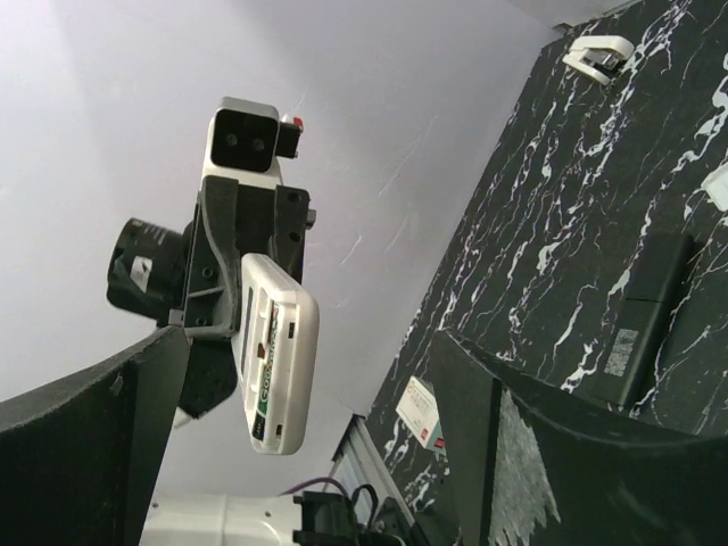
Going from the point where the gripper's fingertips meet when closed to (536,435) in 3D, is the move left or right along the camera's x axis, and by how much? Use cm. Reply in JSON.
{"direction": "right", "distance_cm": 4.4}

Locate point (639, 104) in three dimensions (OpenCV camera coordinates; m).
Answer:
(0.301, -0.185, 0.559)

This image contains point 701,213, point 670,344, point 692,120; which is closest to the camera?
point 670,344

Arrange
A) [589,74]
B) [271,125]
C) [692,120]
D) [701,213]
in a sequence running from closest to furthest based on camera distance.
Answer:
[271,125]
[701,213]
[692,120]
[589,74]

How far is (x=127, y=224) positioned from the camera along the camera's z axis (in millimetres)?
362

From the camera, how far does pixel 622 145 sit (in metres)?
0.557

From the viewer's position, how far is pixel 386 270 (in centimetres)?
84.5

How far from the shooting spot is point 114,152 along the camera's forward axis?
71.1 centimetres

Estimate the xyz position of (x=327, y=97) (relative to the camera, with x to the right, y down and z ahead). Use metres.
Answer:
(-0.060, -0.276, 0.773)

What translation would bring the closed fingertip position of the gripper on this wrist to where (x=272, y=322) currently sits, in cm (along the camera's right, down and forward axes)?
(-1.2, -0.3, 1.1)

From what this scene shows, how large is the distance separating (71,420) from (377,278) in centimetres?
76.8

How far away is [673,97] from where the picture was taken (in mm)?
517

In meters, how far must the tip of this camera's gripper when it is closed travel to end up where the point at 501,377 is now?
0.066

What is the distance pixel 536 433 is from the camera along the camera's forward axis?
0.076 metres

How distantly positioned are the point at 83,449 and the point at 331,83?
76.2 cm

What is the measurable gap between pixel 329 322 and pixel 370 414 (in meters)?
0.174

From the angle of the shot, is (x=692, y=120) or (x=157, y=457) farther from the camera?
(x=692, y=120)

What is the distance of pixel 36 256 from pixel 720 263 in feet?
2.723

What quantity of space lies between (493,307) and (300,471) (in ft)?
1.565

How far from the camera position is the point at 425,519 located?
1.921 ft

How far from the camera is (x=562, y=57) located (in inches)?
29.80

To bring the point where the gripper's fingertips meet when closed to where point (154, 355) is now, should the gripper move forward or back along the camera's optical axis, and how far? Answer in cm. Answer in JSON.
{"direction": "back", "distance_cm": 3.1}

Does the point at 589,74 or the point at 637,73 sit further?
the point at 589,74

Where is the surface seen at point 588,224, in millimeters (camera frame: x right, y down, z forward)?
(242, -52, 550)

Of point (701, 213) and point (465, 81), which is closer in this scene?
point (701, 213)

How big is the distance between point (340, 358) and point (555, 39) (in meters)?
0.647

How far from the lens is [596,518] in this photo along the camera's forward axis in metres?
0.062
